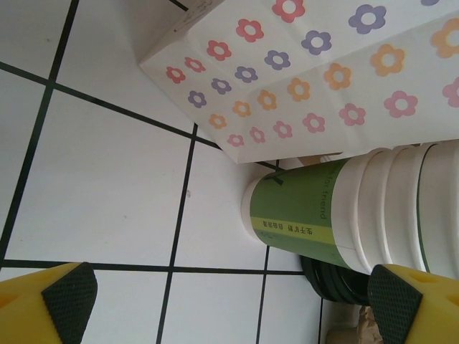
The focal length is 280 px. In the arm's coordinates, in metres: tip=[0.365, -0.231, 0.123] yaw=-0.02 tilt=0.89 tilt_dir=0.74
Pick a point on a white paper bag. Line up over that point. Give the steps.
White paper bag: at (281, 79)
Going straight down, the gripper lands at: (111, 242)
Offset right in the picture: about 0.060 m
Offset up in the picture: about 0.095 m
Picture right, in the arm's axes = (cos(yaw), sin(yaw)) = (cos(-0.02), sin(-0.02)) = (1.000, -0.020)
Picture up, in the arm's axes = (-sin(yaw), cos(yaw)) = (0.020, 1.000)
Move = offset right * picture right + offset up * picture up = 0.060 * (1.000, -0.020) + 0.095 * (0.020, 1.000) = (0.062, 0.094) m
New position = tip + move = (0.365, -0.231) + (0.062, 0.094) = (0.427, -0.137) m
Distance to move = sqrt(0.062^2 + 0.094^2) = 0.113 m
Lined up before the move (within 0.02 m)? 0.113 >= 0.02, so no
